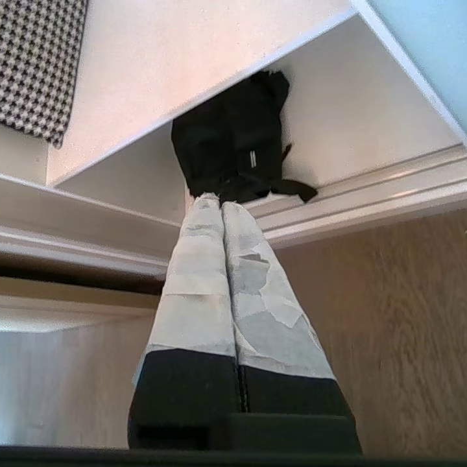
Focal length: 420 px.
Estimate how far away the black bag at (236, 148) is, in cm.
116.0
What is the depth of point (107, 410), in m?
1.507
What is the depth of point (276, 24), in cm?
55.1
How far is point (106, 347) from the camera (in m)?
1.589
